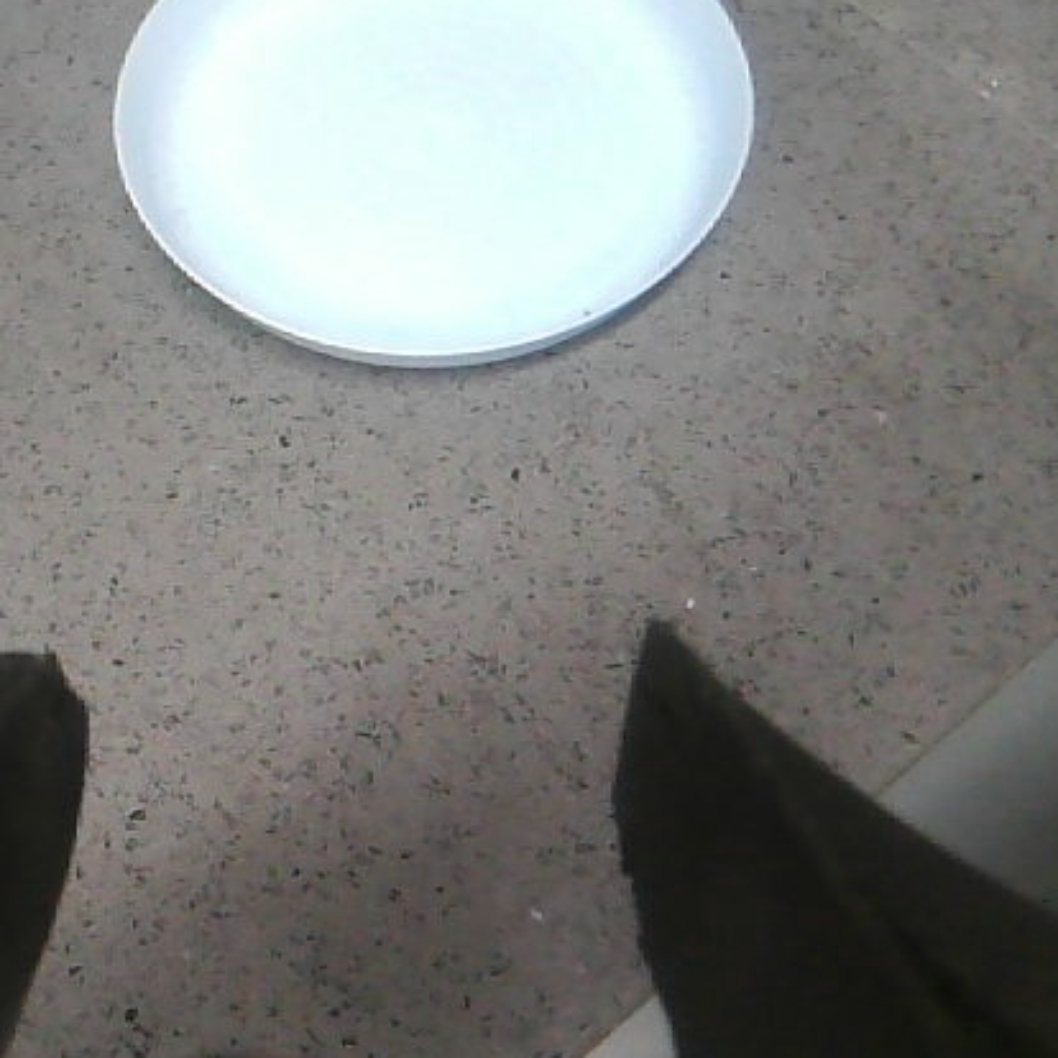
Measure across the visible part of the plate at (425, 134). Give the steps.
Real size ≈ 18.0 cm
Edge pixels: (116, 134), (750, 134)
Size in the image = 750 - 116 = 634 px
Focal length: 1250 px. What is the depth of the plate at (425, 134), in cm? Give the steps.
Depth = focal length × real size / size in the image = 1250 × 18.0 / 634 = 35.5 cm
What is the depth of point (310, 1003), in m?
0.268
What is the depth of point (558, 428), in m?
0.331
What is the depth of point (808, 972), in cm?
8.3
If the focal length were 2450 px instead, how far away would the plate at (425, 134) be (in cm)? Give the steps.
Depth = focal length × real size / size in the image = 2450 × 18.0 / 634 = 69.6 cm
